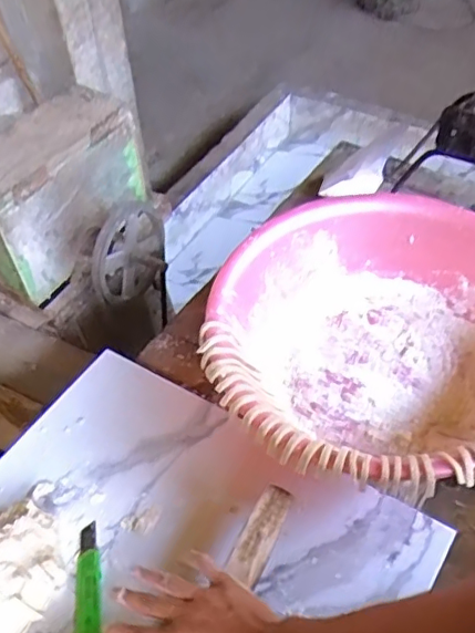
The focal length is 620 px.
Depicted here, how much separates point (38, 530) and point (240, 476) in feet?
0.745

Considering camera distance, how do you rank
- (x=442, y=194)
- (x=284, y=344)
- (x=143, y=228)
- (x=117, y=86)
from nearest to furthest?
(x=284, y=344) → (x=442, y=194) → (x=143, y=228) → (x=117, y=86)

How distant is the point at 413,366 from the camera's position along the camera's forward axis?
2.624ft

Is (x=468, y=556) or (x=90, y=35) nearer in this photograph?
(x=468, y=556)

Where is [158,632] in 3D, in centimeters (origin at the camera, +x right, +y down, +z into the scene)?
(-6.9, 27.8, 52.2)

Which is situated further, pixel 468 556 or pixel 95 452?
pixel 468 556

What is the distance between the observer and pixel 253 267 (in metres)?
0.810

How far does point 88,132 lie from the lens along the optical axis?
3.671 feet

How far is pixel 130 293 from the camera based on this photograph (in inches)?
48.78

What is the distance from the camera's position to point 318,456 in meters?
0.608

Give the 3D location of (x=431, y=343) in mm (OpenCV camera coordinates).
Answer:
(261, 37, 823)

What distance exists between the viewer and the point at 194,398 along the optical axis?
77.3 cm

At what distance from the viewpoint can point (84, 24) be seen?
1.888 m

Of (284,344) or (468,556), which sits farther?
(468,556)

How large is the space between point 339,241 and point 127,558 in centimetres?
50.3

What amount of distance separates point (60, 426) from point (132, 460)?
0.365 ft

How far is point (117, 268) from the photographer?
1.171 meters

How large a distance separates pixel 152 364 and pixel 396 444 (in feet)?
1.129

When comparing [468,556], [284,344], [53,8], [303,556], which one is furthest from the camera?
[53,8]

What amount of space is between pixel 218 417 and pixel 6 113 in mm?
1562

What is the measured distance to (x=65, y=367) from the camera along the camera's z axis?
1.169 meters

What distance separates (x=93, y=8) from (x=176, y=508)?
1683mm

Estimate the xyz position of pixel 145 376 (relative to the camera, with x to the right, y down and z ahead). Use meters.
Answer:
(-0.121, 0.081, 0.813)
